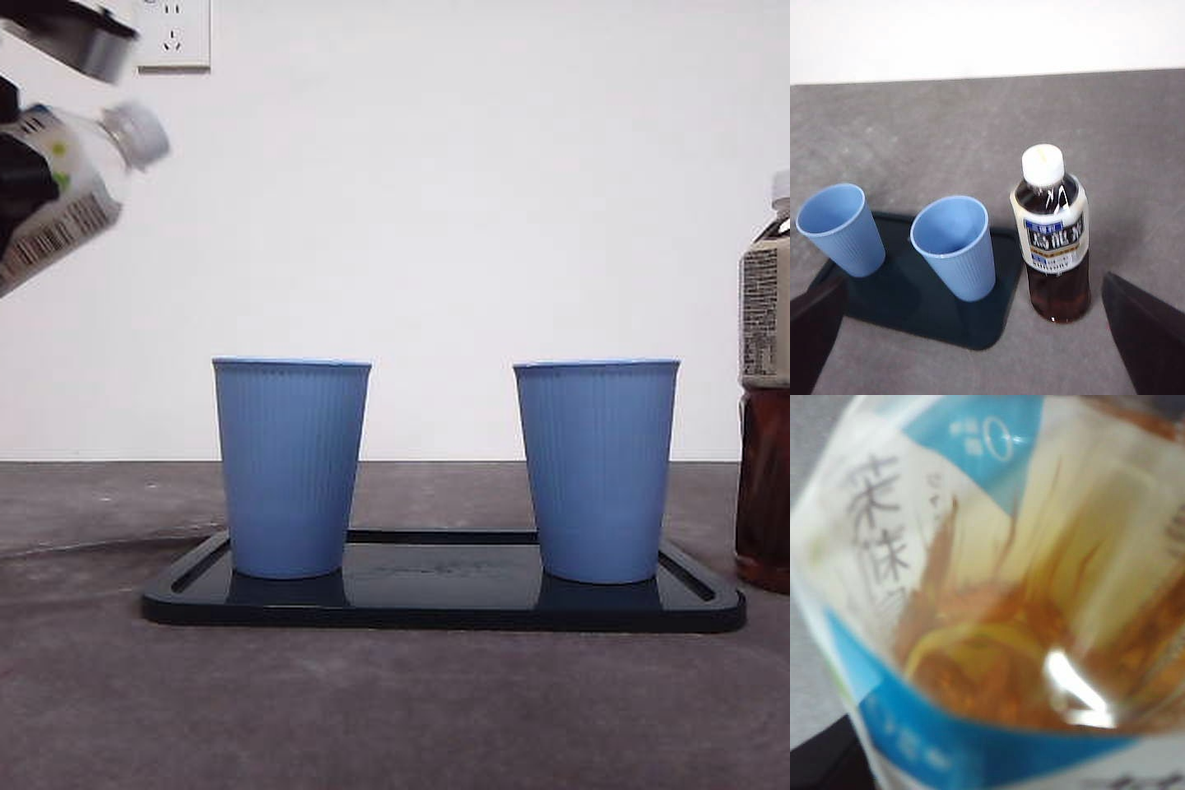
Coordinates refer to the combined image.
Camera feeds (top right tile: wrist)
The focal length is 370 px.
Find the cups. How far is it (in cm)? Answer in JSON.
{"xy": [843, 228], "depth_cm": 41.4}
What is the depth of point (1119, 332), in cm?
10.9
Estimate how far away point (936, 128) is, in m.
0.705
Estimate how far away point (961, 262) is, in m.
0.364
